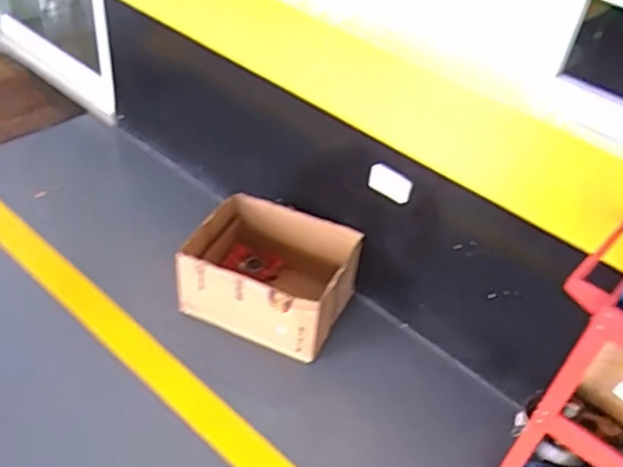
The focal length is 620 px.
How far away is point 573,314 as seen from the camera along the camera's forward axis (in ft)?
5.224

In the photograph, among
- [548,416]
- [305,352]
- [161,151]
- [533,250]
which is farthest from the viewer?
[161,151]

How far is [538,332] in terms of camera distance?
1.667 m

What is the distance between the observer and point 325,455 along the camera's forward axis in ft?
5.822

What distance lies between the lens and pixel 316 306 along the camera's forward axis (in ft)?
5.508

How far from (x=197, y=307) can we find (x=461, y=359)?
81.5 centimetres

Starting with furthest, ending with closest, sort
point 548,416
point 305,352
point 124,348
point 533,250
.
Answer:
point 124,348, point 305,352, point 533,250, point 548,416

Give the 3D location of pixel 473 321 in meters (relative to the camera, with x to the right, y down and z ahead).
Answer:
(0.468, 0.253, 1.763)

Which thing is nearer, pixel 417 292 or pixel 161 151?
pixel 417 292

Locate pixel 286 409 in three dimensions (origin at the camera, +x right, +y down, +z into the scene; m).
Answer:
(-0.077, 0.542, 1.891)

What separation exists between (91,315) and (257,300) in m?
0.686

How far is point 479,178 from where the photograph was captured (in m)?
1.921

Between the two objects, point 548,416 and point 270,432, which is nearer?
point 548,416

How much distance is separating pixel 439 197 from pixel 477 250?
18.0 centimetres

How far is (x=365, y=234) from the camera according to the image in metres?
1.891

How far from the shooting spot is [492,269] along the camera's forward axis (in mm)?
1670

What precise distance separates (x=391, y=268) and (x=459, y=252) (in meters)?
0.237

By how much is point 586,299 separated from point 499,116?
2.854ft

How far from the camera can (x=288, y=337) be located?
1.771 metres

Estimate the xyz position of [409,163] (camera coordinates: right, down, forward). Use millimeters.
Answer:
(274, -197, 1727)

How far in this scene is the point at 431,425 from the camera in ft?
5.469

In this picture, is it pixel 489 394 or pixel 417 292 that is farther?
pixel 417 292

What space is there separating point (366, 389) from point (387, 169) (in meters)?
0.647
